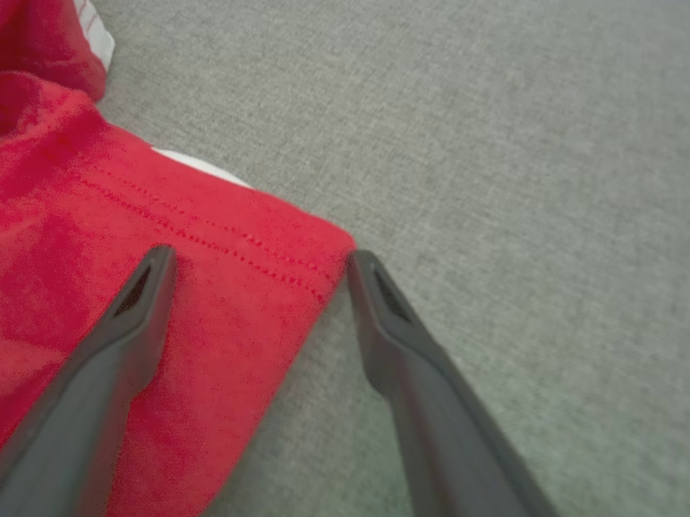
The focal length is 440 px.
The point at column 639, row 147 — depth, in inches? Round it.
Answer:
roughly 6 in
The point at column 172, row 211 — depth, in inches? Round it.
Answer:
roughly 4 in
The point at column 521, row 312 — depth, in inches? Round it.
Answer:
roughly 4 in
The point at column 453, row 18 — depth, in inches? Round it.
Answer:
roughly 6 in
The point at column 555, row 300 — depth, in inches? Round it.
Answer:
roughly 5 in
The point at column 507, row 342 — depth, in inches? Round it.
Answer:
roughly 4 in
